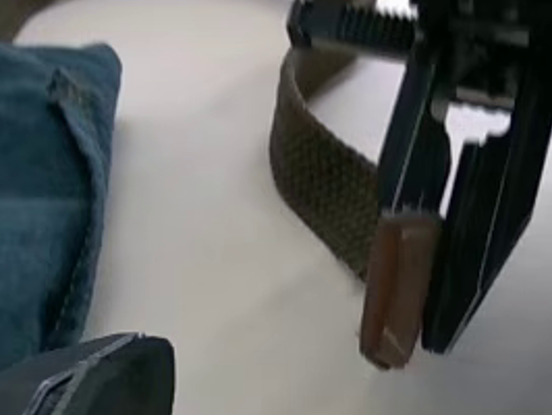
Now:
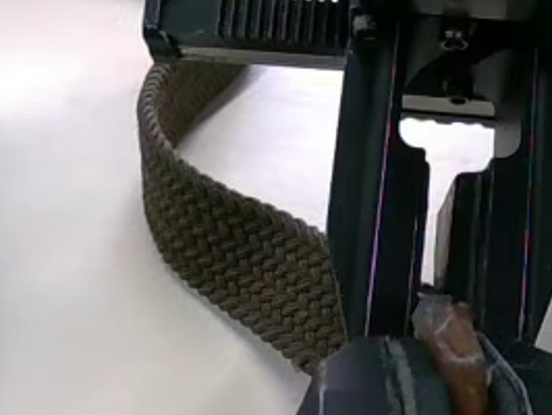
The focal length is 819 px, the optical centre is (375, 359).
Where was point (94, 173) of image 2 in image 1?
[228, 169]
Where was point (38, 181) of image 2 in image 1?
[181, 171]
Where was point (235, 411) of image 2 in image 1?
[322, 376]
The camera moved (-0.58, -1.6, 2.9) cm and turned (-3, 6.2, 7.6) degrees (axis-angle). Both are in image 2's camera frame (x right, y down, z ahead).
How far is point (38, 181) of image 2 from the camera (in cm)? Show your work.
Same point in image 1: (181, 171)
Lens distortion: small
Corrected for the turn = (181, 171) rotated by (3, -6.2, -7.6) degrees = (54, 153)
Parallax in y = 153 - 181 = -28 px
Pixels from centre = 153 - 359 = -206 px
Depth = (focal length × move down - pixels from centre × move ahead) / parallax = (819 × (-1.6) - (-206) × 2.9) / (-28) = (-1310.4 - (-597.4)) / (-28) = -713 / (-28) = 25.5 cm
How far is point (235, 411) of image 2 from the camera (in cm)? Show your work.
Same point in image 1: (322, 376)
Lens distortion: small
Corrected for the turn = (322, 376) rotated by (3, -6.2, -7.6) degrees = (232, 346)
Parallax in y = 346 - 411 = -65 px
Pixels from centre = 346 - 359 = -13 px
Depth = (focal length × move down - pixels from centre × move ahead) / parallax = (819 × (-1.6) - (-13) × 2.9) / (-65) = (-1310.4 - (-37.7)) / (-65) = -1272.7 / (-65) = 19.6 cm
